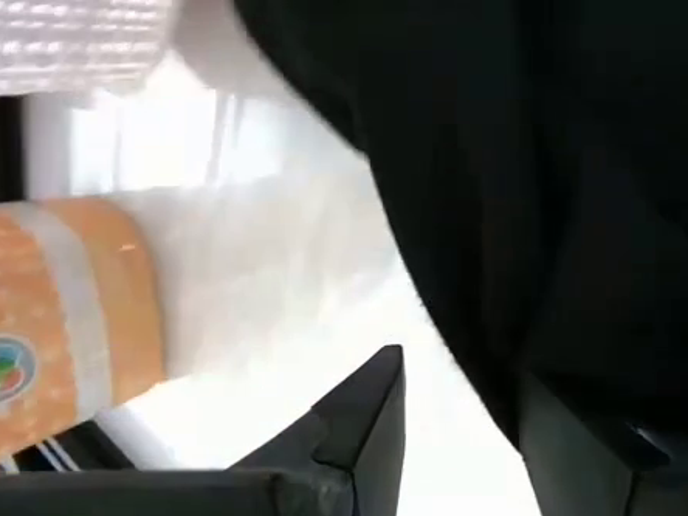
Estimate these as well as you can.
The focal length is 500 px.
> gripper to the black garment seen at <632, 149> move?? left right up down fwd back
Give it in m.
0.03 m to the right, 0.05 m up, 0.01 m back.
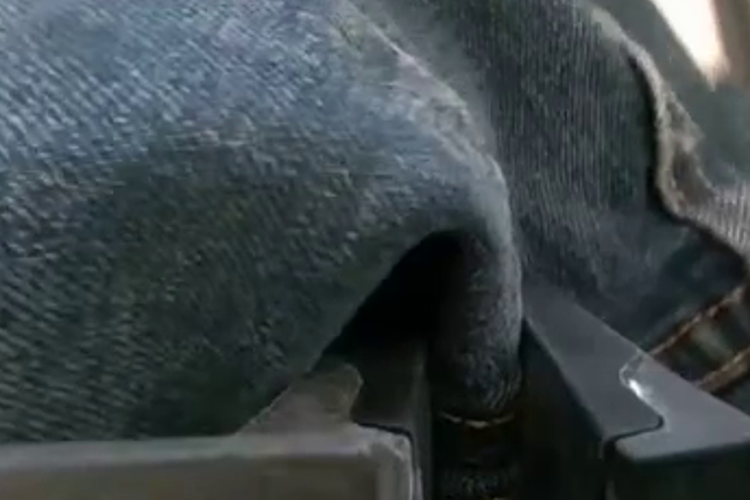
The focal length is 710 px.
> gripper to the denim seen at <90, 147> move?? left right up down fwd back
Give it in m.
0.04 m to the left, 0.03 m up, 0.03 m back.
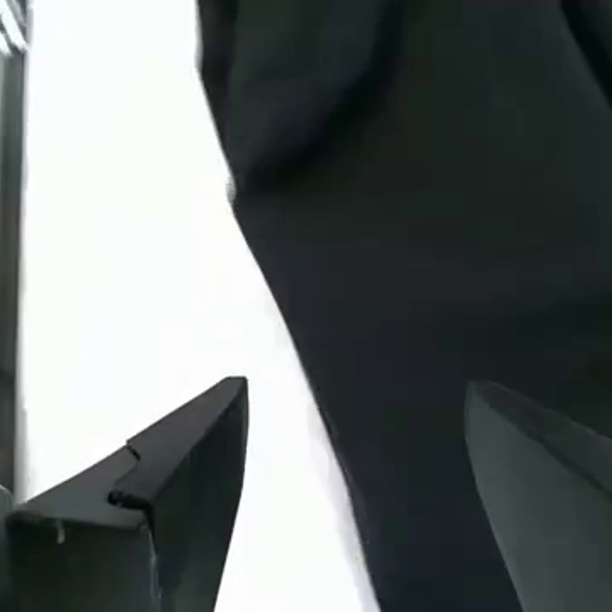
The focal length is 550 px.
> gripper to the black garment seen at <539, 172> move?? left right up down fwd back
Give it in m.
0.09 m to the right, 0.03 m up, 0.13 m forward.
